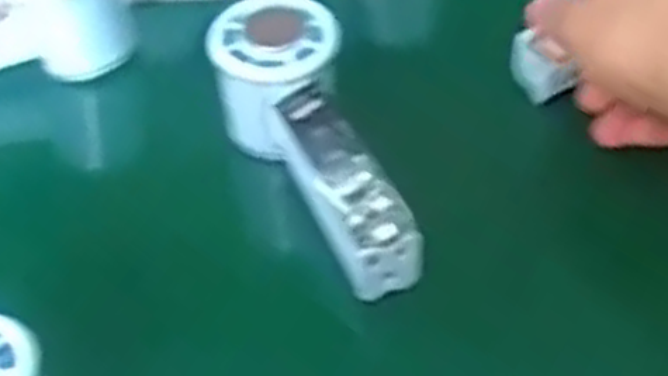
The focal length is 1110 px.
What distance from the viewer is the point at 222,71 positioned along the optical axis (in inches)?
19.76

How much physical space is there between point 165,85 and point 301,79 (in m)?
0.200

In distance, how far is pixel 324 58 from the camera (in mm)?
500

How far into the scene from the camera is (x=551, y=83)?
53.1cm

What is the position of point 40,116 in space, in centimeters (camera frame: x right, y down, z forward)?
(-16.5, -4.0, 61.8)

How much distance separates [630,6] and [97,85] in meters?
0.301

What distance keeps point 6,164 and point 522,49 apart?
311 mm

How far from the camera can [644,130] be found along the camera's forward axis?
0.492m

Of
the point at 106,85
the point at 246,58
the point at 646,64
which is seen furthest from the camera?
the point at 106,85

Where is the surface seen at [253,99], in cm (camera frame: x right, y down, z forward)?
(-3.7, -4.1, 50.5)

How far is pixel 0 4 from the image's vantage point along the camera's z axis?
57.2 centimetres

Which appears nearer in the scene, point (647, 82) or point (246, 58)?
point (647, 82)

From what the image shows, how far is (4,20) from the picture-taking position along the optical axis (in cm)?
57.3

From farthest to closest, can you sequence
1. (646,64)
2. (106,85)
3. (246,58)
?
1. (106,85)
2. (246,58)
3. (646,64)

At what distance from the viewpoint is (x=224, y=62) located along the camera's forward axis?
19.67 inches

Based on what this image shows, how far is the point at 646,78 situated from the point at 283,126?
15.9cm

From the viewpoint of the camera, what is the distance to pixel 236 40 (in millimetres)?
505

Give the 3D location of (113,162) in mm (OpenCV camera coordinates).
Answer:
(-133, -15, 666)

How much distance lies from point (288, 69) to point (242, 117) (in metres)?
0.035

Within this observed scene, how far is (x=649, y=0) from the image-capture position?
44.6 centimetres

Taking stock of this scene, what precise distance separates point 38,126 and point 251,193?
0.148 metres

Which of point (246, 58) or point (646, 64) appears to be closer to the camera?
point (646, 64)
